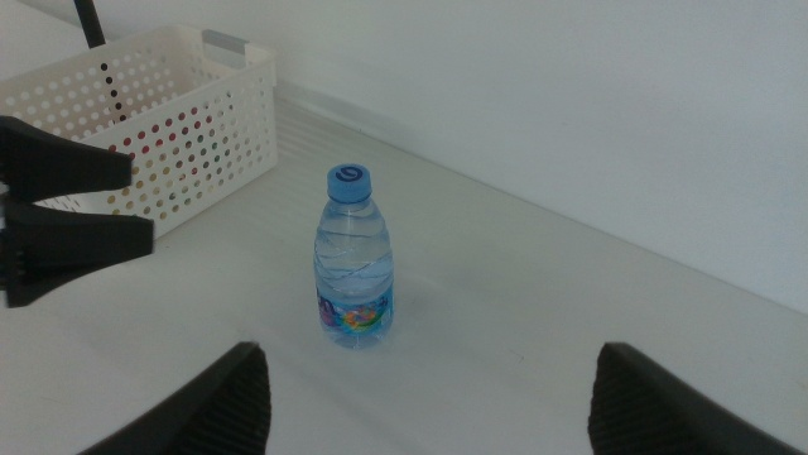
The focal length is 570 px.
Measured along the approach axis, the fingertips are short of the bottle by 11.3 inches.
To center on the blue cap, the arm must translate left.
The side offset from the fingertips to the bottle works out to 1.8 inches left.
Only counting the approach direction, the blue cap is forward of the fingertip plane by 11.7 inches.
